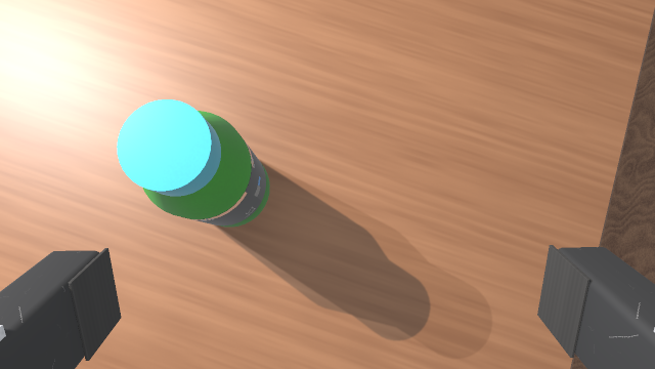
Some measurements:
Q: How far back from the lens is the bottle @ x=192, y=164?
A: 13.6 cm.
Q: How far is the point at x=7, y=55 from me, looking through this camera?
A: 24.2 cm.
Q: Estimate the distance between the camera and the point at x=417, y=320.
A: 22.0 cm.
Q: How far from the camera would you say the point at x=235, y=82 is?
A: 24.0 cm.
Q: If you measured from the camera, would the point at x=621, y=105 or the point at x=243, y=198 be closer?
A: The point at x=243, y=198.
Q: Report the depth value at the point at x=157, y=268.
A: 22.4 cm.
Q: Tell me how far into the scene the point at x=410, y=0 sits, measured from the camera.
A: 24.7 cm.
